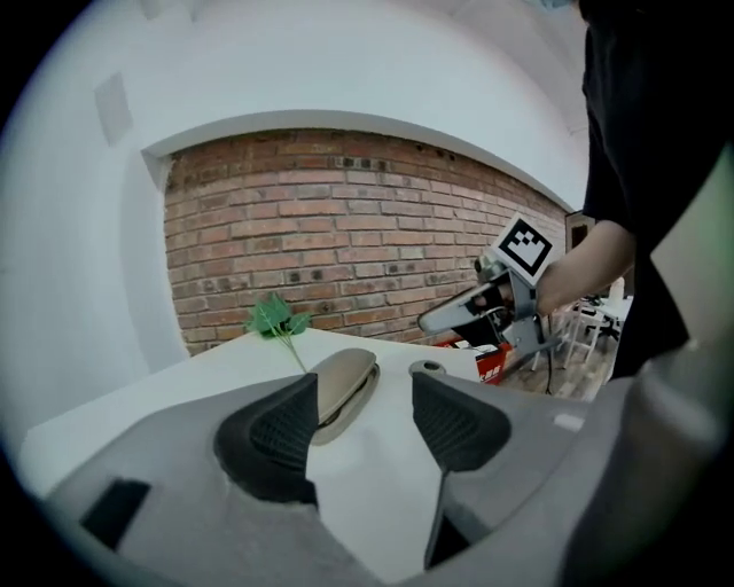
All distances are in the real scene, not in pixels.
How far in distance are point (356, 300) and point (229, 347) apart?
1.439 ft

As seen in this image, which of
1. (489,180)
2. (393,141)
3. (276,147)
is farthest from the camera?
(489,180)

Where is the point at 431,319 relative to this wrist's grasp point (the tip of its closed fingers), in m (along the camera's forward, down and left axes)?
(0.086, -0.020, -0.069)

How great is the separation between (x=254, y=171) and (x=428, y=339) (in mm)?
998

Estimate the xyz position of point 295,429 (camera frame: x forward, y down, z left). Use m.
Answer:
(0.067, 0.067, 0.034)

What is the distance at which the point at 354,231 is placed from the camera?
0.612 metres

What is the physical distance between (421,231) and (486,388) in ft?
2.341

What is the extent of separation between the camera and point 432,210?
0.687 meters

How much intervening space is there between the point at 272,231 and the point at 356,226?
0.295m

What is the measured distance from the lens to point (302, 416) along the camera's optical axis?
73mm

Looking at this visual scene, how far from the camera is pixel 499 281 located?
17.2cm

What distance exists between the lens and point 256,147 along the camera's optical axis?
45.6 cm

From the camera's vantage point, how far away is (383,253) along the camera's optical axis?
65.5cm

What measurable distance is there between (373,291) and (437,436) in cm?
60.2

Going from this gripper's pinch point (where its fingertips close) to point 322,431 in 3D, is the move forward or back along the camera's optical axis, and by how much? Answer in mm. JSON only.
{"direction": "forward", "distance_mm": 56}

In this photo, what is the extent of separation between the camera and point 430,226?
2.277 feet

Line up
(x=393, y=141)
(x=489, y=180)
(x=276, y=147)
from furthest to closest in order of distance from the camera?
(x=489, y=180) → (x=393, y=141) → (x=276, y=147)

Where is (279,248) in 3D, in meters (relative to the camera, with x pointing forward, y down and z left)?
(0.548, -0.149, 0.300)

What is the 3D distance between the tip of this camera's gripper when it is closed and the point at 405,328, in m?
0.651

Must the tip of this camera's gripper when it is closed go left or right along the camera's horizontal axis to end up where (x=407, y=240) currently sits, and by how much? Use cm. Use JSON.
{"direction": "right", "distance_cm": 15.7}

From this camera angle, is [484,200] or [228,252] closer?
[228,252]

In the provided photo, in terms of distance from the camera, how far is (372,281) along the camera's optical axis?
65.8 centimetres

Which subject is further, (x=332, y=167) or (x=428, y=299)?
(x=428, y=299)

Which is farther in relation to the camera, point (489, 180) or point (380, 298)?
point (489, 180)

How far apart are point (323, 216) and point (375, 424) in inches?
23.82

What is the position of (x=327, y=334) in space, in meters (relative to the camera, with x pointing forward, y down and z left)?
(0.470, 0.120, 0.110)

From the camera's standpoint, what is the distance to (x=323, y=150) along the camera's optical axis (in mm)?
528
